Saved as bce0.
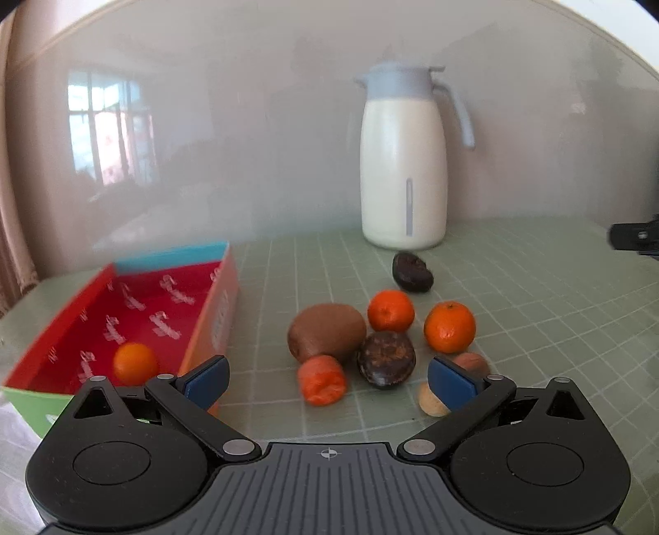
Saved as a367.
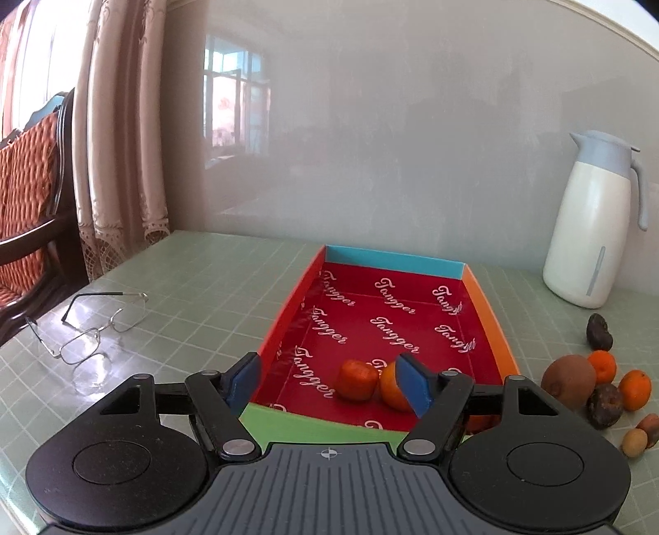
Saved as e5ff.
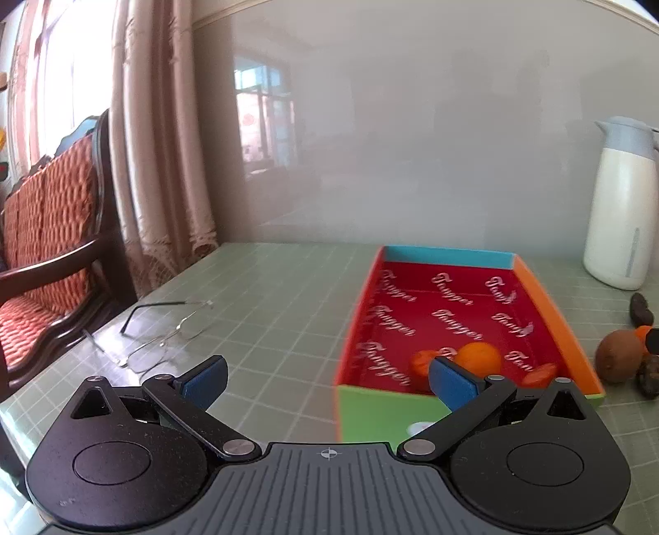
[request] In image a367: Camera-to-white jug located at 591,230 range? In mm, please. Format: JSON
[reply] {"estimate_mm": 317}
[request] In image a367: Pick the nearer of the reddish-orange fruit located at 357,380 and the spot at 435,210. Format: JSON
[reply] {"estimate": "reddish-orange fruit located at 357,380"}
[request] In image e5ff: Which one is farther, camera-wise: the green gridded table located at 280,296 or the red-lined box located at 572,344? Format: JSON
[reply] {"estimate": "green gridded table"}
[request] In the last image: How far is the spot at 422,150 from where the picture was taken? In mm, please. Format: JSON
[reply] {"estimate_mm": 477}
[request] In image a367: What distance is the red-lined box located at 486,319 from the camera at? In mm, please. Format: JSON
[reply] {"estimate_mm": 244}
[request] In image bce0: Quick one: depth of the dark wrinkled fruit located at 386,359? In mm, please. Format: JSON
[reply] {"estimate_mm": 203}
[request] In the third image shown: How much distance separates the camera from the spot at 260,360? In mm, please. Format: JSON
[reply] {"estimate_mm": 274}
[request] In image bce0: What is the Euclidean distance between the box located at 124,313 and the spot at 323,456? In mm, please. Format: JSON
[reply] {"estimate_mm": 363}
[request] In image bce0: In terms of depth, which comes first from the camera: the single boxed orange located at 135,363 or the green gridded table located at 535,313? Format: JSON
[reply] {"estimate": "single boxed orange"}
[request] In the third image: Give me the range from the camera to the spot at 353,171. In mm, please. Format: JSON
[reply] {"estimate_mm": 532}
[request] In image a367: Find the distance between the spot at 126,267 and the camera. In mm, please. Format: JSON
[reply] {"estimate_mm": 410}
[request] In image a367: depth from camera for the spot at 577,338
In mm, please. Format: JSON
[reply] {"estimate_mm": 292}
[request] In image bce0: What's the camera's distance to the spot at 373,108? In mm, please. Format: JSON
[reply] {"estimate_mm": 363}
